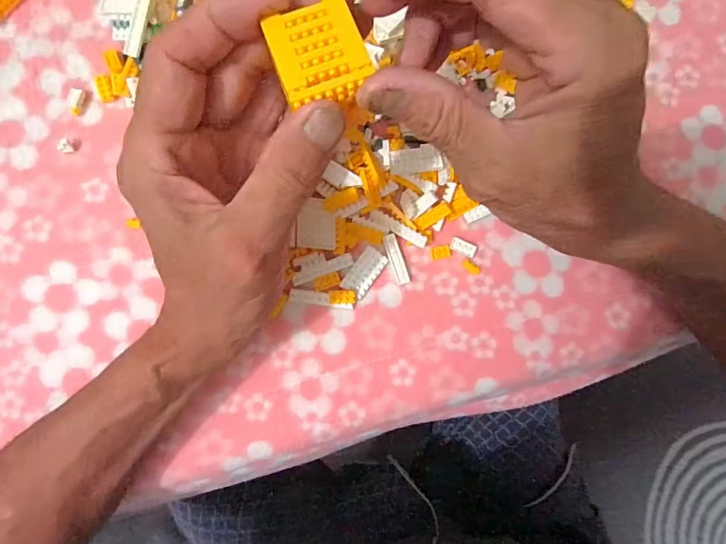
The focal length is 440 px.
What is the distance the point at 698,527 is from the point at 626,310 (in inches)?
18.29

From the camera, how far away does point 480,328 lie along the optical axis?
278 millimetres

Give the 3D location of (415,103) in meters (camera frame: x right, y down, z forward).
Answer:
(0.018, -0.059, 0.153)

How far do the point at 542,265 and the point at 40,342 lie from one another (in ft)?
1.023

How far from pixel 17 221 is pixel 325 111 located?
0.745 feet

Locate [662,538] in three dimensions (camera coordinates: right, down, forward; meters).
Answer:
(0.381, 0.339, 0.553)

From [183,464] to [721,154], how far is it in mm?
405

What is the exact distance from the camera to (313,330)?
27.0 centimetres

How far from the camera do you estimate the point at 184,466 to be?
0.857ft

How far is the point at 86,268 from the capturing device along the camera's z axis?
266 mm

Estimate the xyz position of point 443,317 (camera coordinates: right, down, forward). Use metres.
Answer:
(0.051, 0.029, 0.277)

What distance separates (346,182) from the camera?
0.266 metres

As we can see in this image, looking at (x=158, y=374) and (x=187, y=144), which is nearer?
(x=187, y=144)

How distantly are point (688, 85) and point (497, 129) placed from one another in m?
0.235

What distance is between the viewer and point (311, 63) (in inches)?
6.13

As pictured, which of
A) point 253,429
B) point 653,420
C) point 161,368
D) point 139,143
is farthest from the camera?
point 653,420

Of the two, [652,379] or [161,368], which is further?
[652,379]

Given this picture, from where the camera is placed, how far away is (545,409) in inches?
17.56

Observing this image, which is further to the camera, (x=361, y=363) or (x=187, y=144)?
(x=361, y=363)

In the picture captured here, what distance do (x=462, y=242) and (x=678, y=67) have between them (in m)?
0.201

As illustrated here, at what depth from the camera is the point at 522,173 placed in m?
0.168

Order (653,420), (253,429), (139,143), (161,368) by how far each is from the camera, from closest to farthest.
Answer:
(139,143) < (161,368) < (253,429) < (653,420)

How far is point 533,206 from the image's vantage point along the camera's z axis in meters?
0.174
